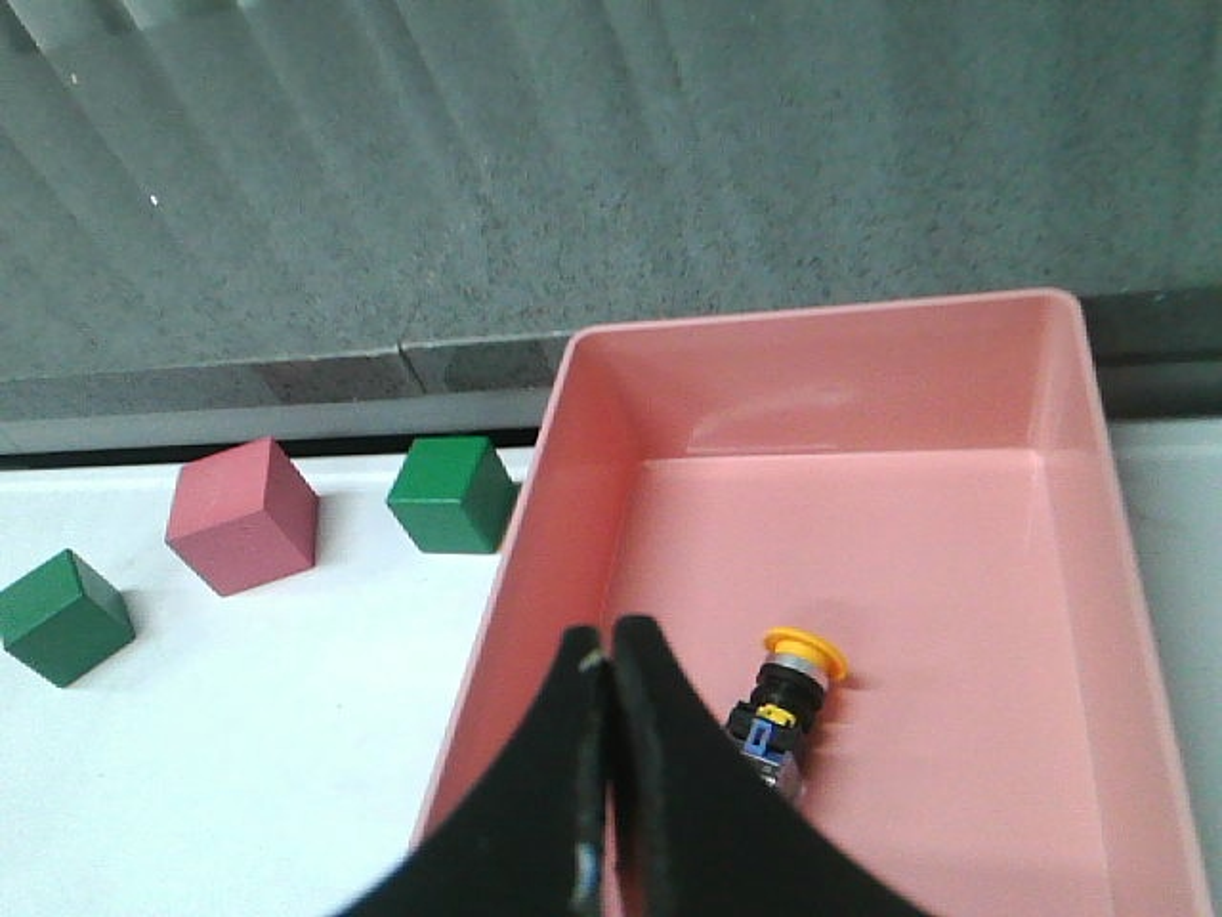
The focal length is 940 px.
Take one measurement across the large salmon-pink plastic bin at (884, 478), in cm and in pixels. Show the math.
Real size ≈ 23.6 cm
Opposite edges: (491, 603), (1142, 603)
Apparent size = 1142 − 491 = 651 px
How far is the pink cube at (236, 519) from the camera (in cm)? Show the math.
Real size ≈ 8.9 cm
Opposite edges: (166, 543), (313, 494)
Apparent size = √((313 − 166)² + (543 − 494)²) = 155 px
Distance = focal length × real size / apparent size = 940 × 8.9 / 155 = 54.0 cm
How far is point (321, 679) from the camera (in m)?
0.51
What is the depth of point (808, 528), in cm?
48.5
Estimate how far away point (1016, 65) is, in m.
0.57
